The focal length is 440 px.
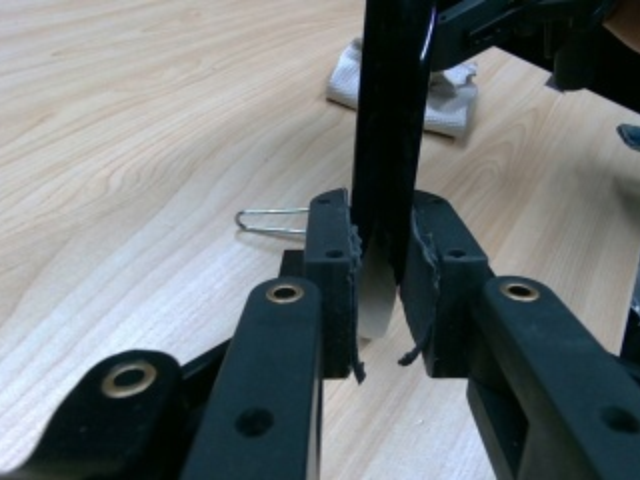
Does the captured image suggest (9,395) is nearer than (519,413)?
No

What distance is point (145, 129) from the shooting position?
28.5cm

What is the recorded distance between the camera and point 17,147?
0.841 ft

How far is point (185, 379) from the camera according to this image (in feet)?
0.210

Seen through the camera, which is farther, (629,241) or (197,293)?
(629,241)

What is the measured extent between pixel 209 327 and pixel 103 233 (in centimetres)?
7.8

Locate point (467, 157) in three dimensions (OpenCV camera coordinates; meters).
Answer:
(0.111, -0.063, 0.322)

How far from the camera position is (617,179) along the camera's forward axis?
1.103ft

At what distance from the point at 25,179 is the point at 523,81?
16.89 inches

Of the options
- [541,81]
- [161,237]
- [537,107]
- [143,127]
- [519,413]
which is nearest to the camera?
[519,413]

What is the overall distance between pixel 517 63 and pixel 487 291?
0.467 meters

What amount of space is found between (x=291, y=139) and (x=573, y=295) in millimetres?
205

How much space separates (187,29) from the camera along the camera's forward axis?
0.384 meters

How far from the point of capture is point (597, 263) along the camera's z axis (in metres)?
0.268

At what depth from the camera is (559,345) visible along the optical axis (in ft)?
0.199

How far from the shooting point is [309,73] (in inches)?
14.51

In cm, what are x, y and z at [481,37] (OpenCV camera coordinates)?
(8.0, -10.1, 21.1)
